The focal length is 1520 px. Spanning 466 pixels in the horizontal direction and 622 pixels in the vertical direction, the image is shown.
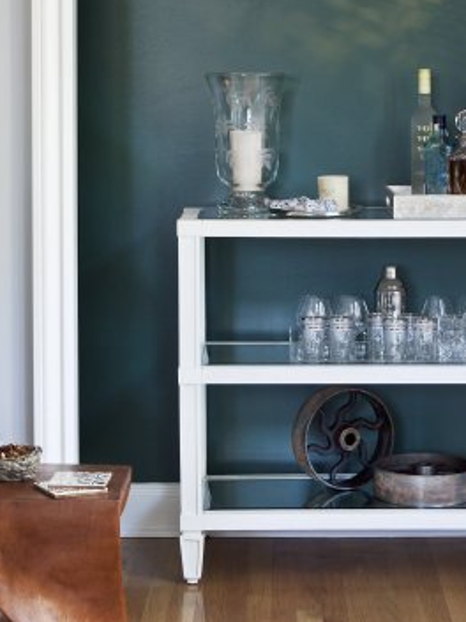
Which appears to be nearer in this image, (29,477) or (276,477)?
(29,477)

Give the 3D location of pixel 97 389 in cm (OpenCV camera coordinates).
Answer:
(-38, 22, 434)

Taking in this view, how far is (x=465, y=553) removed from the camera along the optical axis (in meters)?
4.15

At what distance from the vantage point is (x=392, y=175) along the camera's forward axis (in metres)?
4.21

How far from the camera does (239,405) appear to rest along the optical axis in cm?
430

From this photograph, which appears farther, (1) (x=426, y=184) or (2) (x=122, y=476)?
(1) (x=426, y=184)

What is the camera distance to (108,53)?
4.20 metres

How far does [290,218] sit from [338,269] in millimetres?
446

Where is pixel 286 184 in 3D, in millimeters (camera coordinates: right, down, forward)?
(150, -351, 4230)

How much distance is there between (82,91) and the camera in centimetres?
422

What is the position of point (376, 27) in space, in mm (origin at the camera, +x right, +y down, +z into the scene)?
(399, -785, 4168)

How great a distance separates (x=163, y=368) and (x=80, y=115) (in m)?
0.74

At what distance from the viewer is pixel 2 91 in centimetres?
371

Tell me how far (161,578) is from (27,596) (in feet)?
3.51

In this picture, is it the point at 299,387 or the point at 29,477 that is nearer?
the point at 29,477

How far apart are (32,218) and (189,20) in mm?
817

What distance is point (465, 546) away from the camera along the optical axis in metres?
4.21

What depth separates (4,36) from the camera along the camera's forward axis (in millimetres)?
3692

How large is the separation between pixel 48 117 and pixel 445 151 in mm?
1063

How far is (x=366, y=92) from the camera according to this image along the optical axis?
13.8 feet

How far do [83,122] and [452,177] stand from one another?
1.06m
